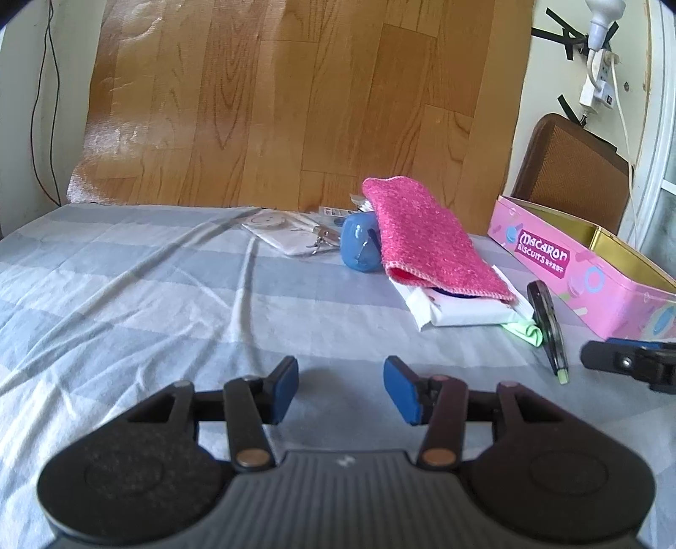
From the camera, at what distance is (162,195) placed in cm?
38.7

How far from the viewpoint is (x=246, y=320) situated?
0.189 metres

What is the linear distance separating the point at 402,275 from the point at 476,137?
1.164 feet

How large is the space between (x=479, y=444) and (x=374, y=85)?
44.4 centimetres

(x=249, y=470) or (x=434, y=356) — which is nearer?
(x=249, y=470)

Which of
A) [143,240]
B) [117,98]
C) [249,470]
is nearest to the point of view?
[249,470]

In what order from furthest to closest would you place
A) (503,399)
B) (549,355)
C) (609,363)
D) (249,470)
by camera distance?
1. (549,355)
2. (609,363)
3. (503,399)
4. (249,470)

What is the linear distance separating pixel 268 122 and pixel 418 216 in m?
0.277

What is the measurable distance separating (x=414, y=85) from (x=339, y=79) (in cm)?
11.1

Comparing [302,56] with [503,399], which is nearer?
[503,399]

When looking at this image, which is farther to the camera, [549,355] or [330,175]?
[330,175]

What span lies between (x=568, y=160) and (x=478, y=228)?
0.761ft

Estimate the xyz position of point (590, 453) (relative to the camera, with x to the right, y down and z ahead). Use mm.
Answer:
(56, 37, 48)

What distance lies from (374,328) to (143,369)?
142mm

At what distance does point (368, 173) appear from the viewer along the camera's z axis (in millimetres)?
446

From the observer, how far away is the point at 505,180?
18.54 inches

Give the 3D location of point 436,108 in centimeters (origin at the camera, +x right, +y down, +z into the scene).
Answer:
(13.5, -27.2, 40.4)

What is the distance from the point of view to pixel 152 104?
349 millimetres

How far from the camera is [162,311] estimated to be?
18.0 centimetres

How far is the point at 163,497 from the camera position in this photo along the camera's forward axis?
4.1 centimetres

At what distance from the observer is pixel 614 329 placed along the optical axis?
228mm

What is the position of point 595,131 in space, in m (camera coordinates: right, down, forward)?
(0.498, -0.316, 0.420)

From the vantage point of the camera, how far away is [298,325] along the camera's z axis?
19.3 cm
